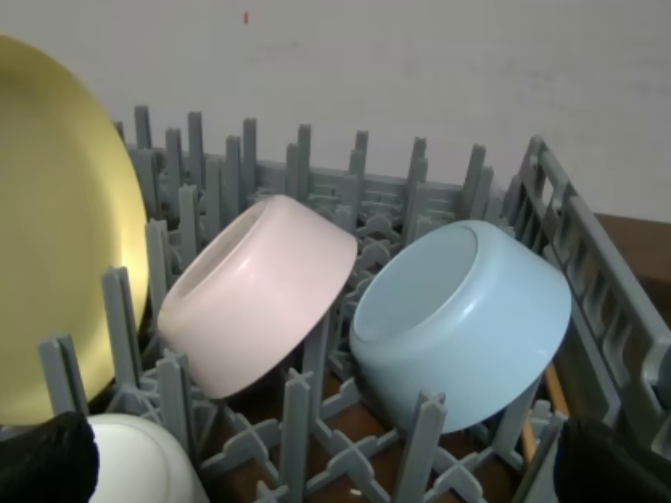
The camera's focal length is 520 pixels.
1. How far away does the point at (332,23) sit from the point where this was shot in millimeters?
Close to 542 mm.
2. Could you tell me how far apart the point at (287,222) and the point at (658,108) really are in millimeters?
Estimated: 468 mm.
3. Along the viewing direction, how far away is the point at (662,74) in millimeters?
Maybe 522 mm.
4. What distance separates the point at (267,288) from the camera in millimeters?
The depth is 237 mm.
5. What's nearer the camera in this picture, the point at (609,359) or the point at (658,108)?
Should be the point at (609,359).
